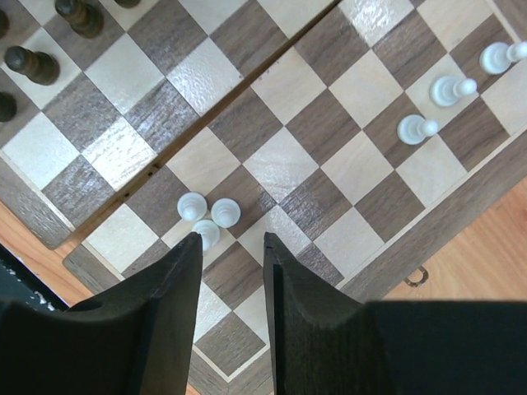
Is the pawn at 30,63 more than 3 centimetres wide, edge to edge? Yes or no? No
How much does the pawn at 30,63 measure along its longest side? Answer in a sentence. It comes to about 2.7 centimetres.
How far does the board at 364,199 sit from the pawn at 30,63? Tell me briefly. Approximately 18.0 centimetres.
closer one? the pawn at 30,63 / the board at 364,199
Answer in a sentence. The pawn sits closer.
